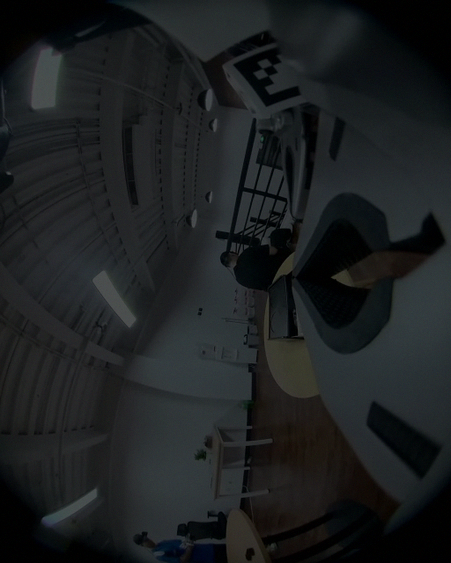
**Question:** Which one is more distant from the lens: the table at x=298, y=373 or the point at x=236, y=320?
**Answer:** The point at x=236, y=320.

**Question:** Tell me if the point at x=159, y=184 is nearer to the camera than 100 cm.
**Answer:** No.

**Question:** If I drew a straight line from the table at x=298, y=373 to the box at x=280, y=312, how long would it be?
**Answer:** 23 cm.

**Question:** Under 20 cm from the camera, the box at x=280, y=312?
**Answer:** No.

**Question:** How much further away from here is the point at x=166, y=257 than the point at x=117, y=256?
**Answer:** 198 cm.

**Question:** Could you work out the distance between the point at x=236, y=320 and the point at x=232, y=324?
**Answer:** 17 cm.

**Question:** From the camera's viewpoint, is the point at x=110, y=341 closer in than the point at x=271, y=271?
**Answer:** No.

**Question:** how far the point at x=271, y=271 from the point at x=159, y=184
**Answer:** 355 cm.

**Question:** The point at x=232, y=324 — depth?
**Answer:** 301 cm.

